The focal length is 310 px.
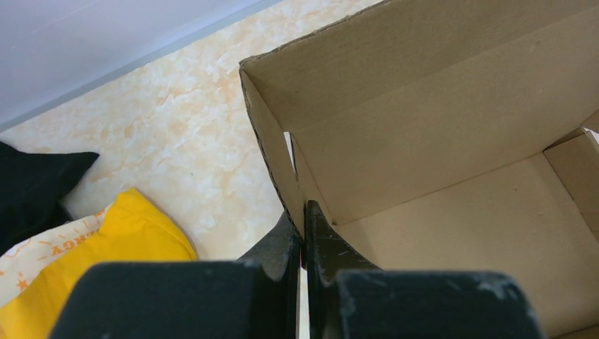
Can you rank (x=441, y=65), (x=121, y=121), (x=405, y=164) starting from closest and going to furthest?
(x=441, y=65), (x=405, y=164), (x=121, y=121)

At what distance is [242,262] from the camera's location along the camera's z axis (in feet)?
0.111

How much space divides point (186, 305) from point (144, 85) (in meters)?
0.480

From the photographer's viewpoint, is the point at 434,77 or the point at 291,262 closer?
the point at 291,262

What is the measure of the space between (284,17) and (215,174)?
24.0 cm

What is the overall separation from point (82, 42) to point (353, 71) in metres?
0.438

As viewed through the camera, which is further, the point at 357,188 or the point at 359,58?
the point at 357,188

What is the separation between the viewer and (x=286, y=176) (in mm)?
119

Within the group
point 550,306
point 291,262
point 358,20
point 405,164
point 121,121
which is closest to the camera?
point 291,262

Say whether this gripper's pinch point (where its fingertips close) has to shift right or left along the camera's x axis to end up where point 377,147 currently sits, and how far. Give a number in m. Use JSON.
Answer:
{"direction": "right", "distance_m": 0.049}

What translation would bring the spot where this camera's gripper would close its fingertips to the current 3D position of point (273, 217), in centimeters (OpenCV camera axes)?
(-3.7, 3.9, 22.0)

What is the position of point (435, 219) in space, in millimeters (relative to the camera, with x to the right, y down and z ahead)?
(148, 57, 343)

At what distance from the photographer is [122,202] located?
37.3 centimetres

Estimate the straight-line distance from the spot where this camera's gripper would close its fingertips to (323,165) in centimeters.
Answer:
5.8

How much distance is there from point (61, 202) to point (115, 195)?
8.0 centimetres

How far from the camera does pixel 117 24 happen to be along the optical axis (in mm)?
399

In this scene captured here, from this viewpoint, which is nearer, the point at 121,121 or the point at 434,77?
the point at 434,77

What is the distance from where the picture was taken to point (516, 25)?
0.138m

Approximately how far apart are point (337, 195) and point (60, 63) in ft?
1.414

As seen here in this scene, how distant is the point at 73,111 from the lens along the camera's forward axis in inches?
17.48

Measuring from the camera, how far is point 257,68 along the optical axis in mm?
113

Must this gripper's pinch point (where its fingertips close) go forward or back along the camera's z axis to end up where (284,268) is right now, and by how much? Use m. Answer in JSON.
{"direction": "back", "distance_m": 0.076}

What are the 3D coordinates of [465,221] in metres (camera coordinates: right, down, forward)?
(0.180, 0.058, 0.339)

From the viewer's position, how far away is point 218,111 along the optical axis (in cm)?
41.1

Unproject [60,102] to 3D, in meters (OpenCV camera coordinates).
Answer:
(-0.365, -0.100, 0.451)

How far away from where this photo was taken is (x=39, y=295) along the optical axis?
0.284 m

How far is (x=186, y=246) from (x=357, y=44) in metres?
0.320
